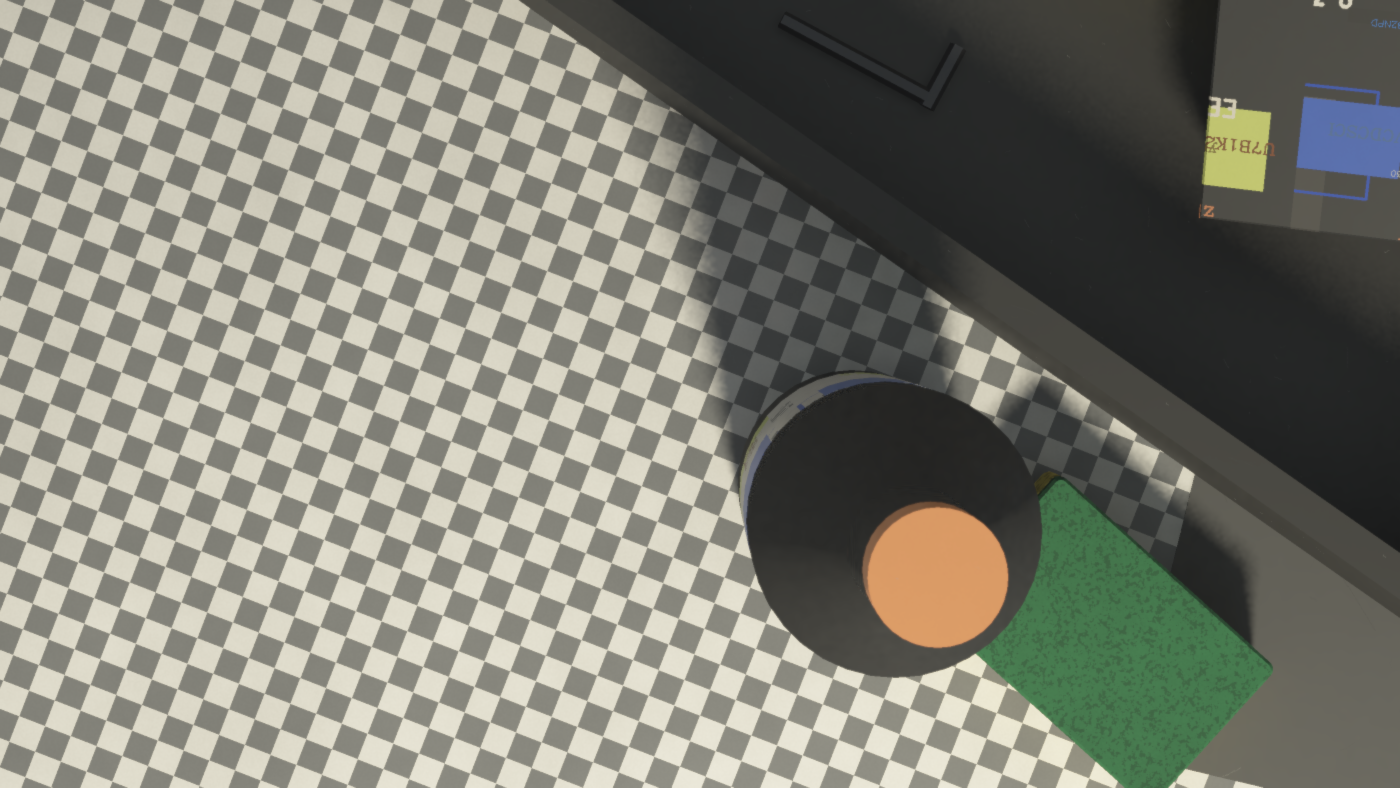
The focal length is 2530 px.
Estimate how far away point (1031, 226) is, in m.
0.84
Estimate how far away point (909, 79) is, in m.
0.83
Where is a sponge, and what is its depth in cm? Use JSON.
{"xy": [1121, 648], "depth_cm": 81.3}
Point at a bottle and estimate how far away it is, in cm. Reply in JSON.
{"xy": [887, 522], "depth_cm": 55.0}
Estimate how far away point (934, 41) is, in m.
0.83
